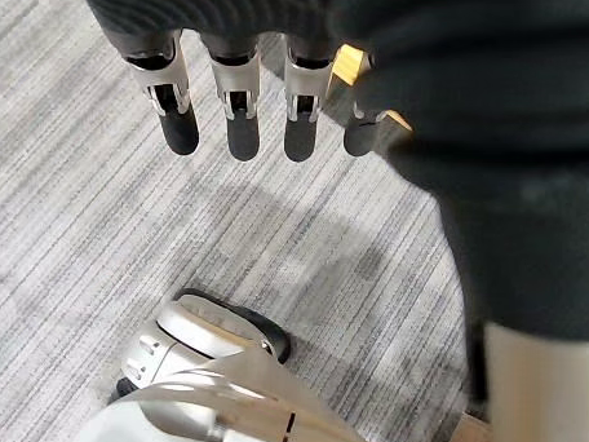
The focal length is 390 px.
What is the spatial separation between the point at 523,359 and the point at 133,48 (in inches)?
4.43

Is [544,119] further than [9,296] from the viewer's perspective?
No

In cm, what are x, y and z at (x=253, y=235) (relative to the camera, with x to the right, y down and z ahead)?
(-6.1, 2.3, 58.2)

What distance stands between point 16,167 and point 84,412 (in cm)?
35.7

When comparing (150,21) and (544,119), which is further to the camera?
(150,21)

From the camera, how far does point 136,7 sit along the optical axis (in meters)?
0.074

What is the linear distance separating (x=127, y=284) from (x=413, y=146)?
552mm

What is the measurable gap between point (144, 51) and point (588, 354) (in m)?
0.117

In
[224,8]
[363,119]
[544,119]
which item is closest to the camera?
[544,119]

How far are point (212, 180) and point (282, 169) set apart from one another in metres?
0.109

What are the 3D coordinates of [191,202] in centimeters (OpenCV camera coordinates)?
(-15.3, -2.8, 57.1)

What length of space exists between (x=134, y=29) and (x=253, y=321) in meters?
0.513

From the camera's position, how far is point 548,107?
47 millimetres

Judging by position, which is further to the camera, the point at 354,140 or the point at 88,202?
the point at 88,202

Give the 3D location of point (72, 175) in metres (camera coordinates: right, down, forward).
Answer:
(-0.323, -0.067, 0.545)

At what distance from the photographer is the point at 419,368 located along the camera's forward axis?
0.608 metres

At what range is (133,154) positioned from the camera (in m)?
0.563

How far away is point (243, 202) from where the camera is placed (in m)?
0.586

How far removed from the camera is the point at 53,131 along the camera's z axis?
549 mm

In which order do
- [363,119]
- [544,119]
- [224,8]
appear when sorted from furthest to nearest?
[363,119], [224,8], [544,119]

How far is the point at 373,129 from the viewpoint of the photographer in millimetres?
152

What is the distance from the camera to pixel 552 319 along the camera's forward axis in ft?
0.227

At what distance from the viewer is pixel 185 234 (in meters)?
0.563
